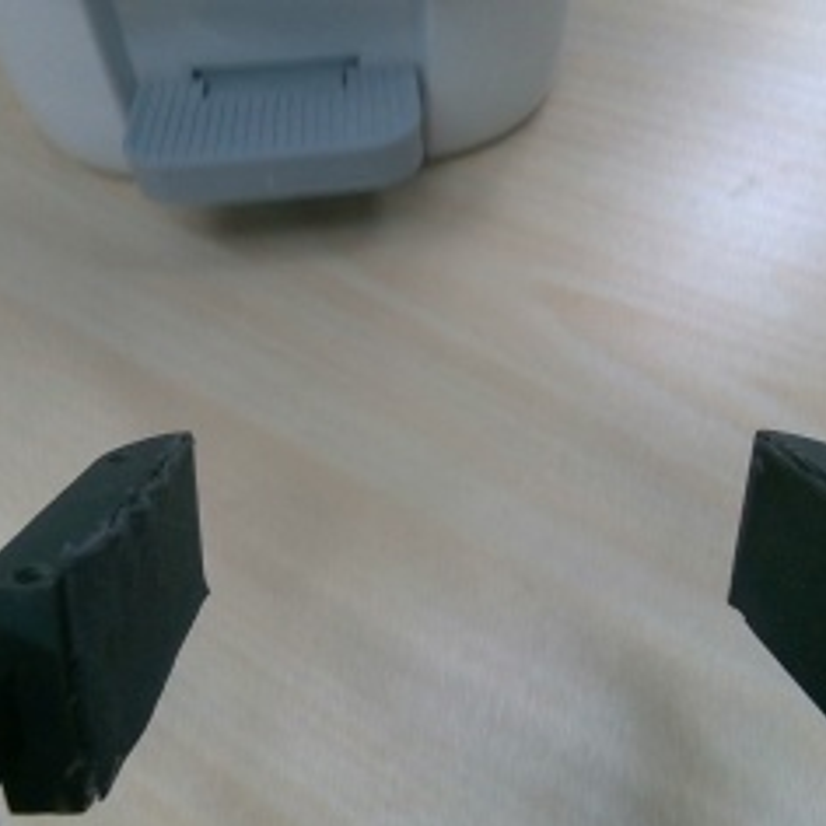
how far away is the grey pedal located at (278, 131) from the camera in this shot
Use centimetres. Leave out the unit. 17.0
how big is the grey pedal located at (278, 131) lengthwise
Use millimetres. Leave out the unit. 67
